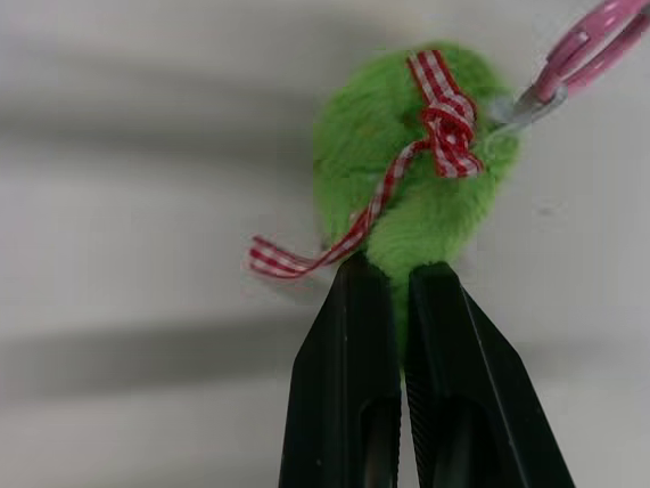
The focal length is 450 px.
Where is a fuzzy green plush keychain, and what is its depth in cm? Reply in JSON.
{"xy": [409, 165], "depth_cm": 8.8}
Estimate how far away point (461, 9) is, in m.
0.116
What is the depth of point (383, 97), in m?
0.096
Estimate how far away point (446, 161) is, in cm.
8.4
